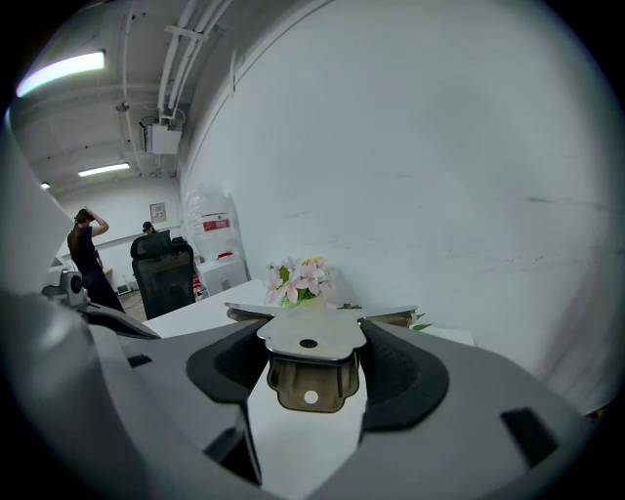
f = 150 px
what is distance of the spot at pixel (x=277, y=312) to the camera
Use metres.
0.102
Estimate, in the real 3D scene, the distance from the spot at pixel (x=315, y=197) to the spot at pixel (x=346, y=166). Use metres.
0.144
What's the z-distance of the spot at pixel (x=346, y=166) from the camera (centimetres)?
39.4
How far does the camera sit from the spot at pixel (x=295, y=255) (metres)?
0.614
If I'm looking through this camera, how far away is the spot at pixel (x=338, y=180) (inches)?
16.5
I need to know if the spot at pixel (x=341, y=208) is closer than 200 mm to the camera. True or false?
False.
